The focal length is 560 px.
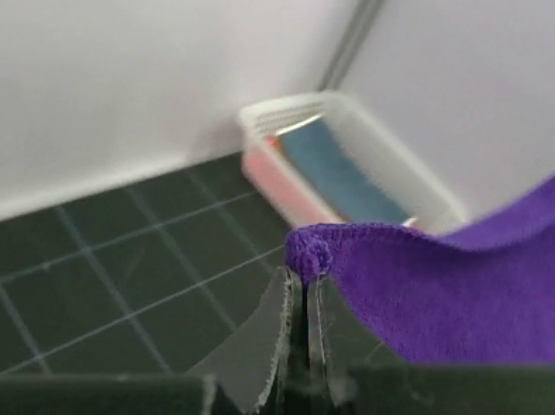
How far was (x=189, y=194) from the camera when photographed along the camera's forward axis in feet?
2.764

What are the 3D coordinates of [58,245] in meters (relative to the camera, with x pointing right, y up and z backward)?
(-0.272, -0.048, -0.707)

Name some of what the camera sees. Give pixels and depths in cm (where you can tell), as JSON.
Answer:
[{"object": "basket", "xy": [337, 163], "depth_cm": 94.8}, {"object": "purple towel", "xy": [513, 283]}]

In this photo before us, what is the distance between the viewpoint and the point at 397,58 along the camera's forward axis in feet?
2.992

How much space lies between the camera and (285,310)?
114 millimetres

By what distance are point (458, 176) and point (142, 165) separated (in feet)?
1.649

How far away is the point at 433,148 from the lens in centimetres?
91.6

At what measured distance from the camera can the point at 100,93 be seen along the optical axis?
686mm

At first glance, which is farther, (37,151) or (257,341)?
(37,151)

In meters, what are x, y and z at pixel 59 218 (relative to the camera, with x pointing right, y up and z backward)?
(-0.281, -0.015, -0.735)

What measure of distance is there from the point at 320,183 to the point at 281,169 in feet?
0.305

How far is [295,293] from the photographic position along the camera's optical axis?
127mm

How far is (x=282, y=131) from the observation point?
0.918m

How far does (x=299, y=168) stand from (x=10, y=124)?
1.411ft

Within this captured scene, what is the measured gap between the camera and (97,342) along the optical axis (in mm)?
638

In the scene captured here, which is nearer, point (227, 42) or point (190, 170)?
point (227, 42)

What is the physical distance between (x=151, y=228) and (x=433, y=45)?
514 millimetres

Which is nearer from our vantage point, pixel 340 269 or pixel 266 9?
pixel 340 269
